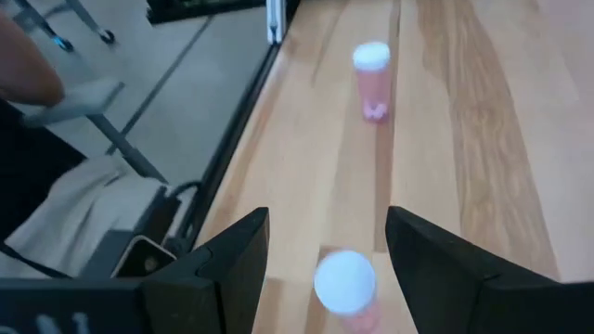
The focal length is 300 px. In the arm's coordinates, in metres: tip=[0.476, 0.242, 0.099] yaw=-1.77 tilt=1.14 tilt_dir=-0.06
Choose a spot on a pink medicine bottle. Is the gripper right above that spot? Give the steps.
Pink medicine bottle: at (345, 281)
Where the gripper would land: (347, 261)
Gap right in the image ≈ -0.002 m
Gap up in the image ≈ -0.010 m
Image right, in the arm's axes = (cos(yaw), sin(yaw)) = (cos(-1.77), sin(-1.77)) = (-0.198, -0.980)
Image up, in the arm's axes = (-sin(yaw), cos(yaw)) = (0.980, -0.198)
Move = gap right × image right + gap up × image up = -0.002 × (-0.198, -0.980) + (-0.010) × (0.980, -0.198) = (-0.009, 0.004) m
New position = tip + move = (0.476, 0.242) + (-0.009, 0.004) = (0.467, 0.246) m
Length of the move = √((-0.009)² + 0.004²) = 0.010 m
Lined up (within 0.02 m)? 0.010 < 0.02, so yes
